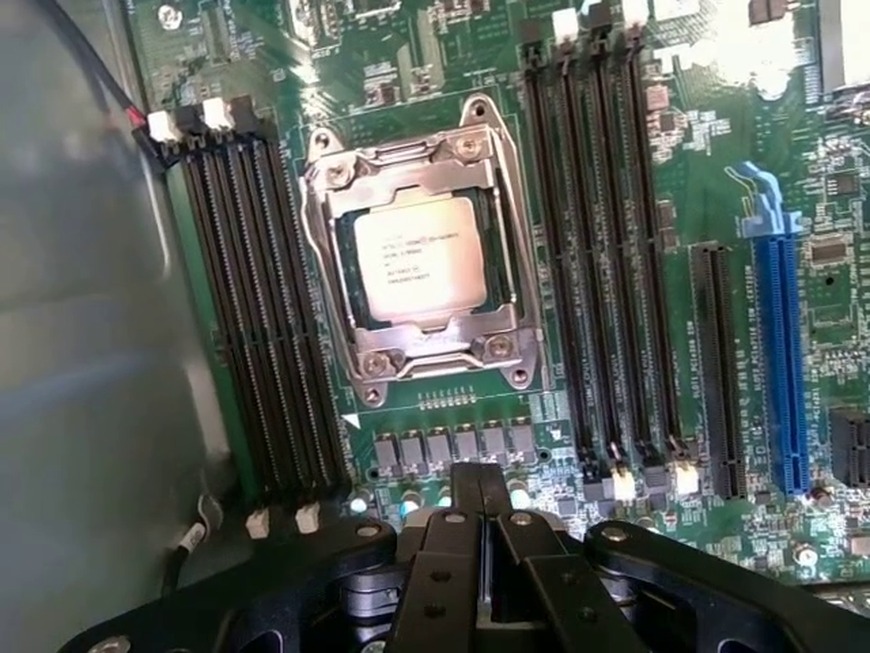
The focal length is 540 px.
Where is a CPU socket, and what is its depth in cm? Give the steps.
Position in the image: (418, 259)
Opposite edges: (318, 269), (530, 236)
Span in pixels = sqrt((530 - 318)^2 + (269 - 236)^2) = 215 px
Physical span: about 7.7 cm
Depth = focal length * physical span / span in pixels = 540 * 7.7 / 215 = 19.3 cm
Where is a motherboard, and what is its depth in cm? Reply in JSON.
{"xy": [681, 178], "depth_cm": 17.9}
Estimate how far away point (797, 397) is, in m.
0.177
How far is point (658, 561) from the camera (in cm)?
9.3
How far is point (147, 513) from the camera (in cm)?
17.6
